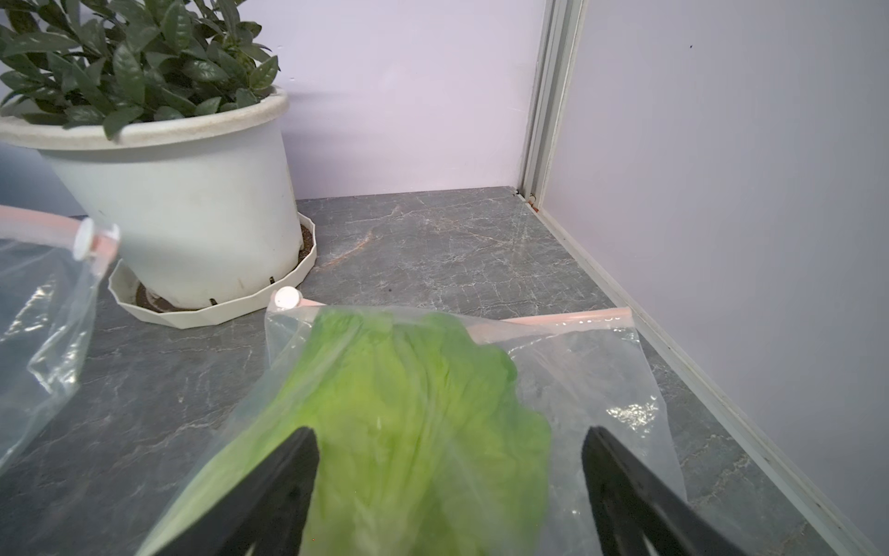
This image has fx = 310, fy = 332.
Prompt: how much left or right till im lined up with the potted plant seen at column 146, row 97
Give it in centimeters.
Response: Left: 17.6 cm

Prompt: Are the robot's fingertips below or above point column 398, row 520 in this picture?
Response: Above

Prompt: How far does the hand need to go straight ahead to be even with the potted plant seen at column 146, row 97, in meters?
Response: 0.139 m

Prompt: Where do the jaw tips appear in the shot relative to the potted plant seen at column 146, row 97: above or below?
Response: Below

